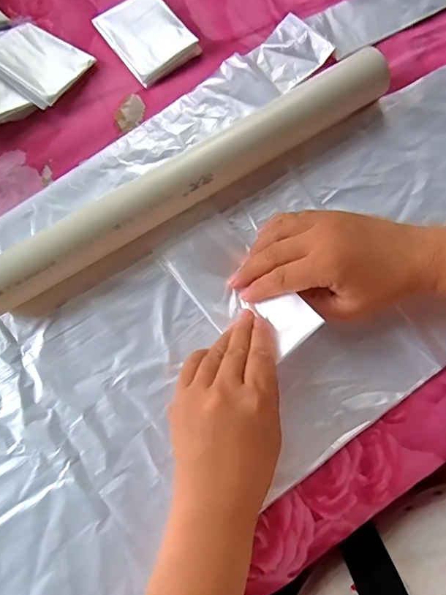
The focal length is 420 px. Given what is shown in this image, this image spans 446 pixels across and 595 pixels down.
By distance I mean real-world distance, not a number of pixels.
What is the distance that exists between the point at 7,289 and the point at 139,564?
214mm

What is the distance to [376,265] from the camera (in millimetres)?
273

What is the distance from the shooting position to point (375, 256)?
274mm

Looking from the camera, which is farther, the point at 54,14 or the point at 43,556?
the point at 54,14

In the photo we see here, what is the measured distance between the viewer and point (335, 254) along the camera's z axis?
0.27 meters

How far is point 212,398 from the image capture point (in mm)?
250

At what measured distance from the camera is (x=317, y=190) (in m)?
0.35

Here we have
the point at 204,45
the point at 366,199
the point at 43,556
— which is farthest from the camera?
the point at 204,45

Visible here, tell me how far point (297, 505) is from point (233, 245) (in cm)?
19.7

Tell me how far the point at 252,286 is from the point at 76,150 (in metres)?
0.20

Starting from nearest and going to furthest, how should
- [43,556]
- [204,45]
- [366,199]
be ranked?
[43,556]
[366,199]
[204,45]

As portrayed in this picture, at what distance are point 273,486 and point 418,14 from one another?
0.41 m

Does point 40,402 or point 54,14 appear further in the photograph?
point 54,14

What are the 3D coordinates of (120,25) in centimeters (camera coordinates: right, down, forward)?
(-9.2, -24.3, 37.7)

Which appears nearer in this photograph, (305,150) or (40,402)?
(40,402)

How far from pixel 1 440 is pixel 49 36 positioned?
0.35m

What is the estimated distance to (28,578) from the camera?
0.960 ft

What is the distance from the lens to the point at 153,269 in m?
0.34

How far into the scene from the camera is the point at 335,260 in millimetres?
271

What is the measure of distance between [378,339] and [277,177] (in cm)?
15.2

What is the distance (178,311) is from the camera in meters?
0.33

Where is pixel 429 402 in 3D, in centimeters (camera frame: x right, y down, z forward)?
(15.1, 7.6, 30.8)

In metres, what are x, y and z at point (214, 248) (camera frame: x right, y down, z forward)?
(-0.007, -0.039, 0.334)
